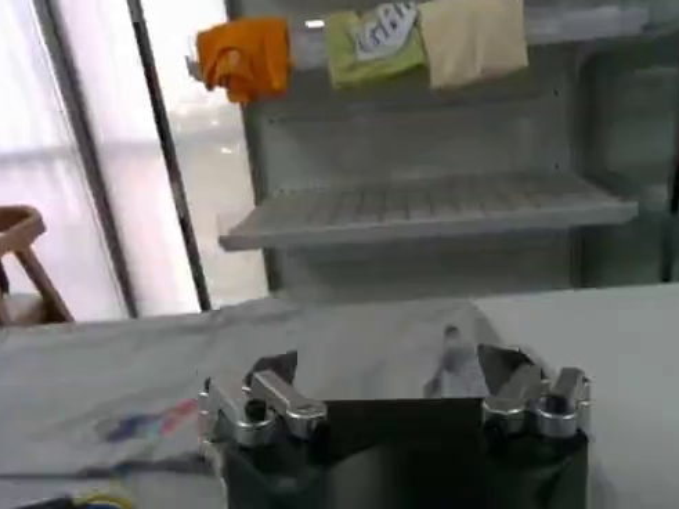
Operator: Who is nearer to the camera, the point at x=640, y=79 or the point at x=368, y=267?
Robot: point at x=640, y=79
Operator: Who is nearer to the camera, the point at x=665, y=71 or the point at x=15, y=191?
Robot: point at x=665, y=71
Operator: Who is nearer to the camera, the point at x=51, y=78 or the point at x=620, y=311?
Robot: point at x=620, y=311
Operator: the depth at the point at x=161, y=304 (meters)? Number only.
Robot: 1.86
